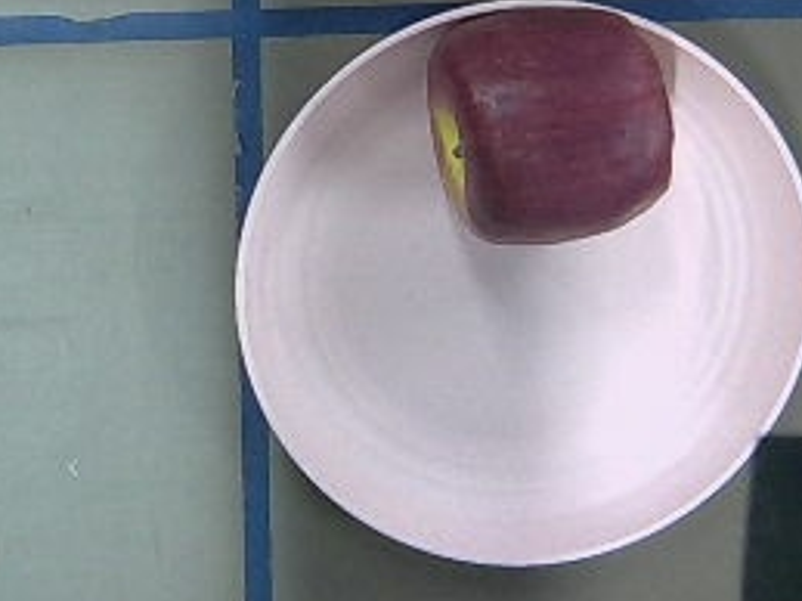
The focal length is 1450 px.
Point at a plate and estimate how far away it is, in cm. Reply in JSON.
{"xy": [521, 382], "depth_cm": 52.3}
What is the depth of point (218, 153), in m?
0.513
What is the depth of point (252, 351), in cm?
50.6
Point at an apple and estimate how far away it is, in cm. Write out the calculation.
Location: (552, 122)
Endpoints: (551, 7), (551, 243)
Span in the image = 243 - 7 = 236 px
Real span ~ 7.3 cm
Depth = focal length * real span / span in the image = 1450 * 7.3 / 236 = 44.9 cm
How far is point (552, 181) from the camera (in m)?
0.433
